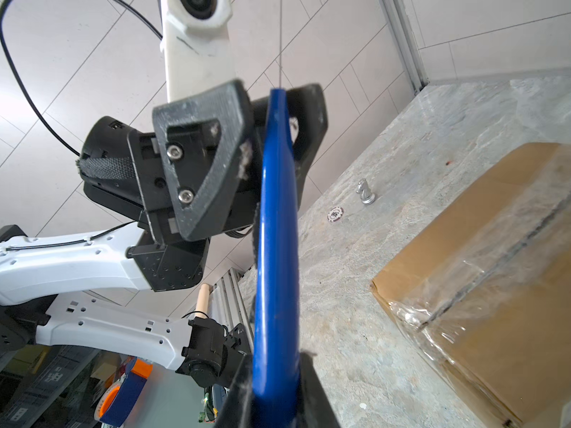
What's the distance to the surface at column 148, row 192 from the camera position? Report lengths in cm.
About 14.2 cm.

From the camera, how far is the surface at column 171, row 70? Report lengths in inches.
About 5.4 in.

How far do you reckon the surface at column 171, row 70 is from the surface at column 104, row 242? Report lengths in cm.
About 19.5 cm.

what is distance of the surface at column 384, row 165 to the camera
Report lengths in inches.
About 23.0 in.

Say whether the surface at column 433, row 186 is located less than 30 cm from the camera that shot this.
No.

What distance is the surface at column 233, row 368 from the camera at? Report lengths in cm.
About 42.2 cm.

